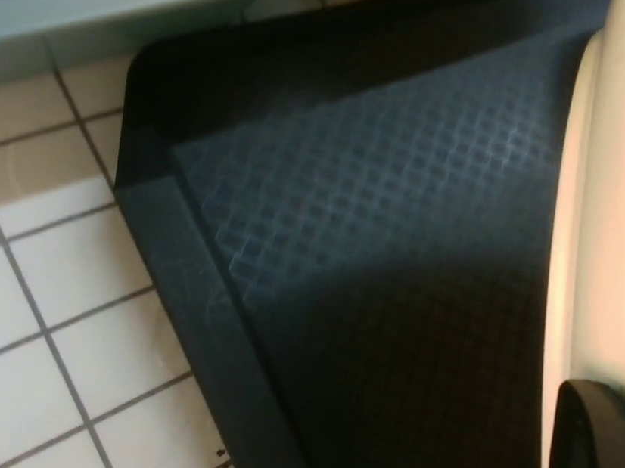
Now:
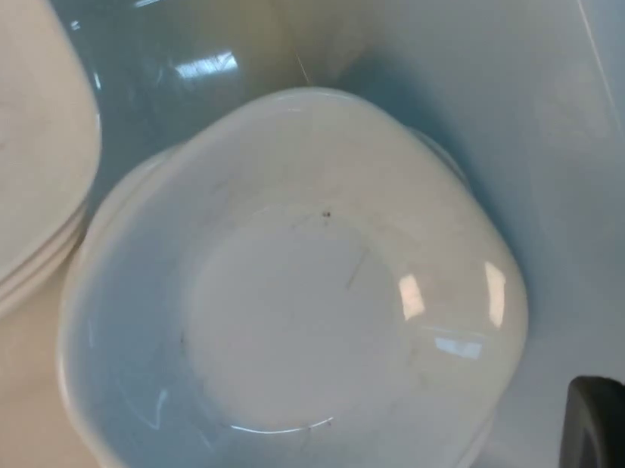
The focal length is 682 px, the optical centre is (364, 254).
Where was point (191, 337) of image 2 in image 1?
out of view
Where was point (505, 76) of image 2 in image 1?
out of view
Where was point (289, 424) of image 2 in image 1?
out of view
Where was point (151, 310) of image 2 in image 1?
out of view
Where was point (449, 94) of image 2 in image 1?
out of view
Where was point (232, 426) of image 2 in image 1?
out of view
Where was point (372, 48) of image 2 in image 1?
out of view
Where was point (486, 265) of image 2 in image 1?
out of view
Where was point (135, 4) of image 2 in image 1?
out of view
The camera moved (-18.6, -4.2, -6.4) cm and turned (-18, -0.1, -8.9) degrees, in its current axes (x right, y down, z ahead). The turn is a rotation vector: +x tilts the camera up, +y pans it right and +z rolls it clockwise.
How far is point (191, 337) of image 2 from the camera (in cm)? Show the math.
Match in image 1: out of view, so can't triangulate
Depth ≈ 18.9 cm
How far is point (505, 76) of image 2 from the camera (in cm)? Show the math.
Match in image 1: out of view, so can't triangulate
Depth ≈ 18.1 cm
